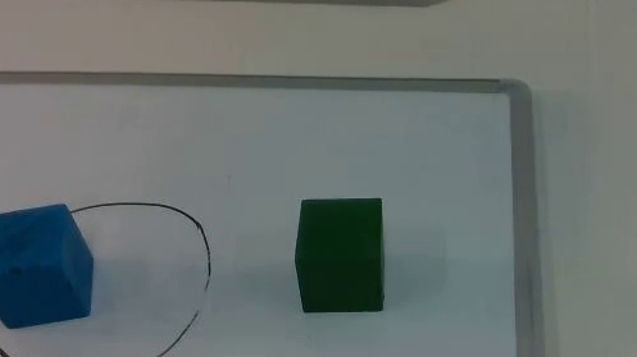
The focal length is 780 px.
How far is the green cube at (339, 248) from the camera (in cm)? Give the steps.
Actual span ~ 6.7 cm
Opposite edges: (339, 198), (339, 311)
Apparent span = 311 - 198 = 113 px
Depth = focal length * actual span / apparent span = 780 * 6.7 / 113 = 46.2 cm
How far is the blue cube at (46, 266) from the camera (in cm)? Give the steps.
Actual span ~ 6.9 cm
Opposite edges: (46, 206), (46, 323)
Apparent span = 323 - 206 = 117 px
Depth = focal length * actual span / apparent span = 780 * 6.9 / 117 = 46.0 cm
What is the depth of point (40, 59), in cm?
67.0
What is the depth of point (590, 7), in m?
0.694
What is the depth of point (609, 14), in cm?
68.5
